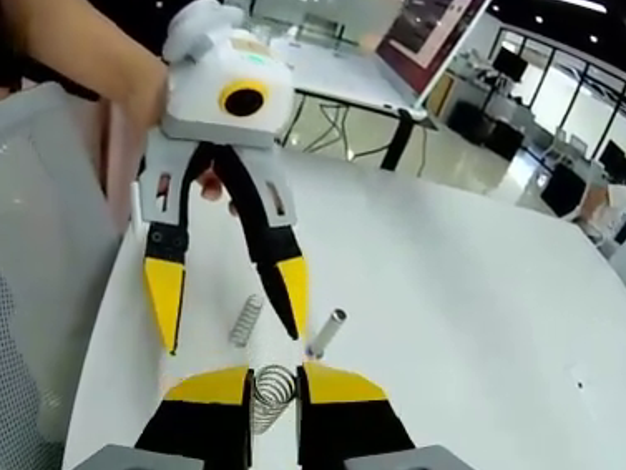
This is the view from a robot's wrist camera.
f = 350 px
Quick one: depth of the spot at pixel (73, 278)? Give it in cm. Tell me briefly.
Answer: The spot at pixel (73, 278) is at a depth of 24.3 centimeters.
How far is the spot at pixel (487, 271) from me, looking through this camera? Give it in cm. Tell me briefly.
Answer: The camera is separated from the spot at pixel (487, 271) by 51.3 centimeters.
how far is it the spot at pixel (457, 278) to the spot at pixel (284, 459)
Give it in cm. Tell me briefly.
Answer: Between the spot at pixel (457, 278) and the spot at pixel (284, 459), the distance is 35.1 centimeters.
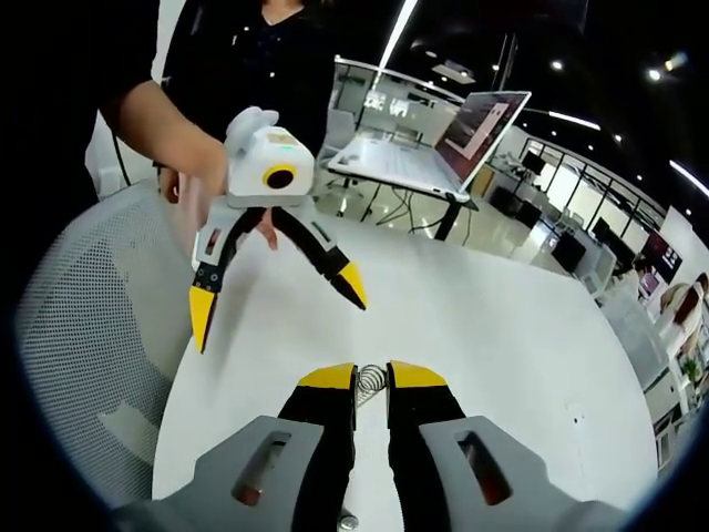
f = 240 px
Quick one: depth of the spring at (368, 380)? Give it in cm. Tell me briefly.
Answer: The spring at (368, 380) is at a depth of 11.5 centimeters.
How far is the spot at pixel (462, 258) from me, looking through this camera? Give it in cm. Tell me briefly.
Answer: The camera is separated from the spot at pixel (462, 258) by 52.8 centimeters.
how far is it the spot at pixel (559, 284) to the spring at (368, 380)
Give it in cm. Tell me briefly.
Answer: Between the spot at pixel (559, 284) and the spring at (368, 380), the distance is 85.7 centimeters.
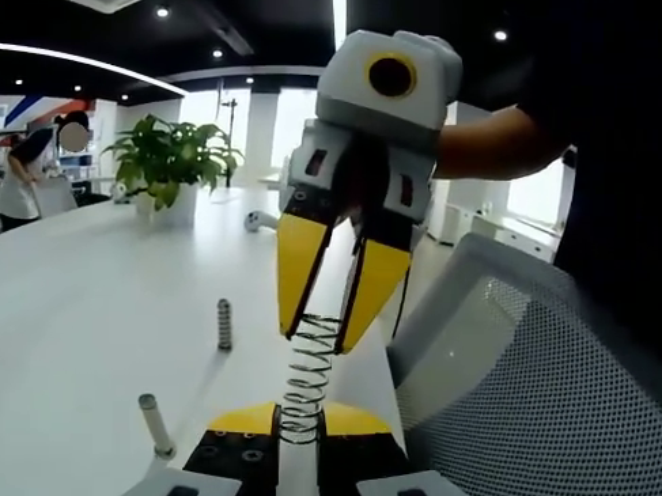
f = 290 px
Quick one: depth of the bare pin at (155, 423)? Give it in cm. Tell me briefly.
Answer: The bare pin at (155, 423) is at a depth of 12.8 centimeters.
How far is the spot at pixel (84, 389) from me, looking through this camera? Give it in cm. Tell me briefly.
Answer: The camera is separated from the spot at pixel (84, 389) by 16.2 centimeters.
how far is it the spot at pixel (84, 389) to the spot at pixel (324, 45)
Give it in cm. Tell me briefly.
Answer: Between the spot at pixel (84, 389) and the spot at pixel (324, 45), the distance is 493.3 centimeters.
